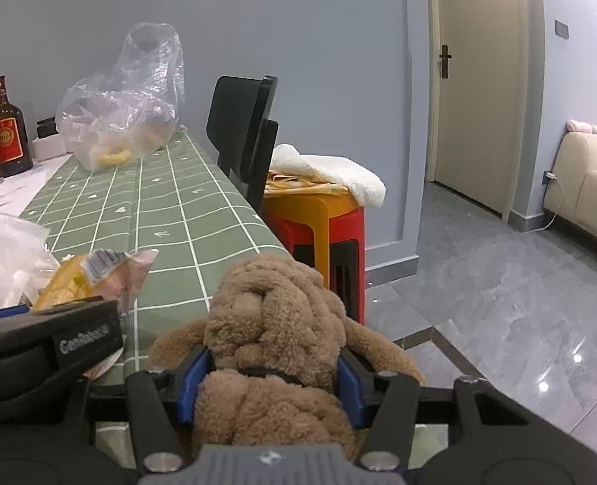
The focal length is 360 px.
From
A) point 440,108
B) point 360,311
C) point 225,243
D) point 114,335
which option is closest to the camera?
point 114,335

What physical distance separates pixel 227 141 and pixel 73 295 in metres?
0.528

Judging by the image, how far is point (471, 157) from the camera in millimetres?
2350

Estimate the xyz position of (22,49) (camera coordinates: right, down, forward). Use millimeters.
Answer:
(-714, -538, 680)

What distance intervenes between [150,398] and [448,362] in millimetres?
1267

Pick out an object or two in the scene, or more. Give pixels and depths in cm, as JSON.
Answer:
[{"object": "brown plush dog", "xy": [274, 326], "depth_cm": 12.2}]

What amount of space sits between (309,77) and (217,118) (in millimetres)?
452

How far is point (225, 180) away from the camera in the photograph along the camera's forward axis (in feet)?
1.526

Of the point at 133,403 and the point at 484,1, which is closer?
the point at 133,403

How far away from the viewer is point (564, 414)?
87.6 cm

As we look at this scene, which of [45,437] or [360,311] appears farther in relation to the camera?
[360,311]

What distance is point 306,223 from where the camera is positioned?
0.896 metres

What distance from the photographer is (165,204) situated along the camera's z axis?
406 millimetres

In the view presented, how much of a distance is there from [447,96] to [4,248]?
278.1 cm

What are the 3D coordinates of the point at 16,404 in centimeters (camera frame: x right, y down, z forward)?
(-7.1, 4.0, 6.7)

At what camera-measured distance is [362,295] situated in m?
1.098

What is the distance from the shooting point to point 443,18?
217.1cm

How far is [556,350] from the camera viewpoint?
44.52 inches
